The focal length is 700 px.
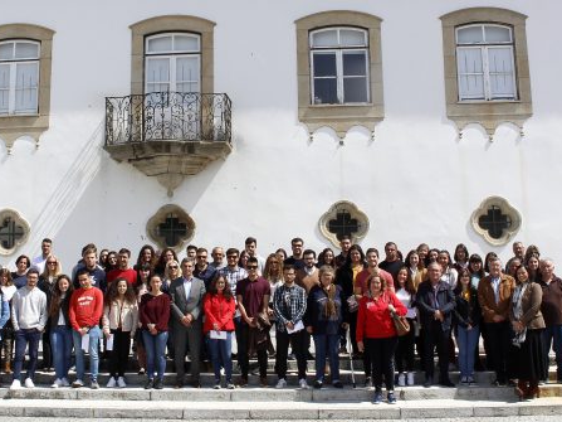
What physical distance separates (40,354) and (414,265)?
518 cm

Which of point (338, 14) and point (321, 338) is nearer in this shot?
point (321, 338)

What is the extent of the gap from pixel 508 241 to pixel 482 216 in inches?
23.6

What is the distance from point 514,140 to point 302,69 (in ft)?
12.6

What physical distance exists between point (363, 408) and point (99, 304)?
325 centimetres

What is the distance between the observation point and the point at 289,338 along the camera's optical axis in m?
8.34

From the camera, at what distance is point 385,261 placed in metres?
8.86

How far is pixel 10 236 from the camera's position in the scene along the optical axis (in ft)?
39.8

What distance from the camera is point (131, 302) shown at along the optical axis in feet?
27.3

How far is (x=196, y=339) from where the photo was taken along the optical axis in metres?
8.28

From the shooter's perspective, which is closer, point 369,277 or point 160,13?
point 369,277

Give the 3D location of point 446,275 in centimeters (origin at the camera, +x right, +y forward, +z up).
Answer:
(199, 849, -77)

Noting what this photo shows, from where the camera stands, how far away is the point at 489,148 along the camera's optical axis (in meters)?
12.1

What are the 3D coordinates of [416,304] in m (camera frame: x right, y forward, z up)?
(1.57, 8.16, -1.07)

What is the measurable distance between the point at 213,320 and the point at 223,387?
2.69ft

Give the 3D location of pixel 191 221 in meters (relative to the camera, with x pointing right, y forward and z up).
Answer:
(-1.54, 12.02, -0.17)

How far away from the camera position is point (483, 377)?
27.5 feet

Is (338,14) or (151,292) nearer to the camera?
(151,292)

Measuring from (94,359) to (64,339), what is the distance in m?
0.46

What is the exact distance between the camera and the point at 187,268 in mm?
8314

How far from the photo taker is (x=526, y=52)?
12467 millimetres
